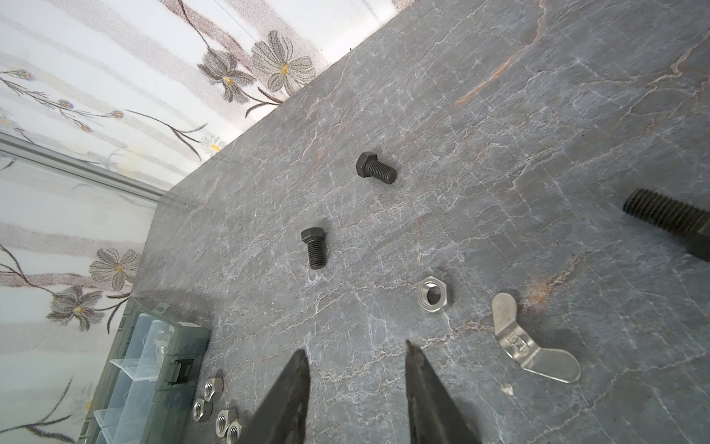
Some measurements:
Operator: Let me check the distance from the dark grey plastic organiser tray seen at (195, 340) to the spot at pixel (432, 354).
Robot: 33.3 centimetres
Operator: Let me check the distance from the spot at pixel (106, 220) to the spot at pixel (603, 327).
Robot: 96.7 centimetres
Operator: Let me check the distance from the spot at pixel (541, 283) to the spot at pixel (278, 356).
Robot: 26.0 centimetres
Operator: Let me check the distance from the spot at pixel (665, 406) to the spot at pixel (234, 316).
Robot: 39.7 centimetres
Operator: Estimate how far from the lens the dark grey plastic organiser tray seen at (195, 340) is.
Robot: 37.7 centimetres
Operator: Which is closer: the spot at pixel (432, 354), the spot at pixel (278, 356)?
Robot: The spot at pixel (432, 354)
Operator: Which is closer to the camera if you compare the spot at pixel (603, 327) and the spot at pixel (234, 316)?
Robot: The spot at pixel (603, 327)
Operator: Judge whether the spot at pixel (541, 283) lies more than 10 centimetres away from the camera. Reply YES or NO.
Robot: YES
